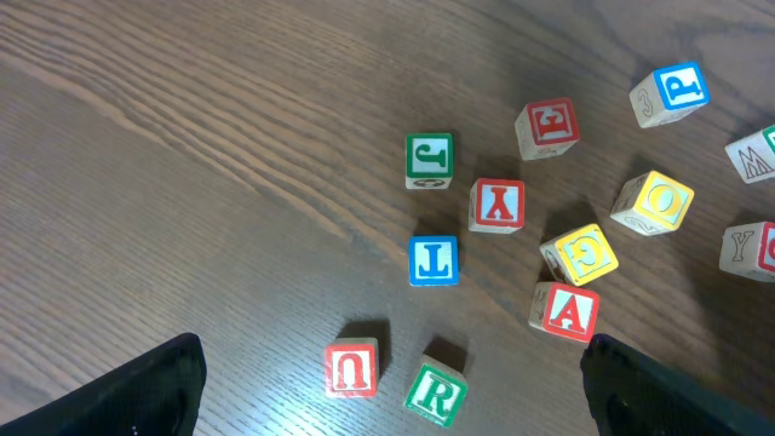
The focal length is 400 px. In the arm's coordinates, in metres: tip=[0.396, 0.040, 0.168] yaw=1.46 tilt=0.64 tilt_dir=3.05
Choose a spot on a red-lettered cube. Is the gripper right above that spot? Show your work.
Red-lettered cube: pixel (351, 353)
Spot straight below the gripper: (393, 315)
Offset right in the image ≈ -0.025 m
Offset up in the image ≈ -0.021 m
Image right, in the arm's axes = (cos(yaw), sin(yaw)) = (cos(1.46), sin(1.46)) = (0.111, 0.994)
Image up, in the arm's axes = (-sin(yaw), cos(yaw)) = (-0.994, 0.111)
Move = offset right × image right + offset up × image up = -0.025 × (0.111, 0.994) + (-0.021) × (-0.994, 0.111) = (0.018, -0.027) m
Target = tip + move = (0.396, 0.040) + (0.018, -0.027) = (0.414, 0.013) m
Distance to move = √(0.018² + (-0.027)²) = 0.032 m
Lined up (within 0.02 m)? 0.032 ≥ 0.02, so no
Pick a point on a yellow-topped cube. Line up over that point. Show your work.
Yellow-topped cube: pixel (579, 256)
Spot straight below the gripper: (393, 315)
Offset right in the image ≈ 0.114 m
Offset up in the image ≈ 0.038 m
Image right, in the arm's axes = (cos(yaw), sin(yaw)) = (cos(1.46), sin(1.46)) = (0.111, 0.994)
Image up, in the arm's axes = (-sin(yaw), cos(yaw)) = (-0.994, 0.111)
Move = offset right × image right + offset up × image up = 0.114 × (0.111, 0.994) + 0.038 × (-0.994, 0.111) = (-0.025, 0.118) m
Target = tip + move = (0.396, 0.040) + (-0.025, 0.118) = (0.371, 0.158) m
Distance to move = √((-0.025)² + 0.118²) = 0.121 m
Lined up before moving (within 0.02 m)? 0.121 ≥ 0.02, so no
